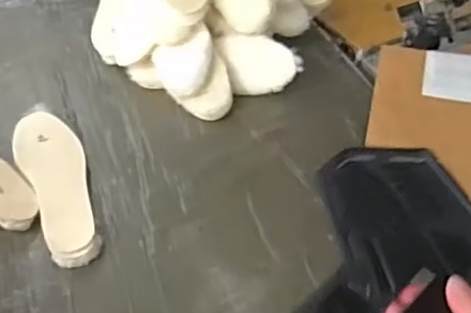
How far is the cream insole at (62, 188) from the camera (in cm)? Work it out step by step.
Endpoints: (32, 111), (90, 263)
Actual span ≈ 22.4 cm
Span in pixels = √((90 - 32)² + (263 - 111)²) = 163 px
Focal length ≈ 620 px
Depth = focal length · actual span / span in pixels = 620 · 22.4 / 163 = 85.2 cm
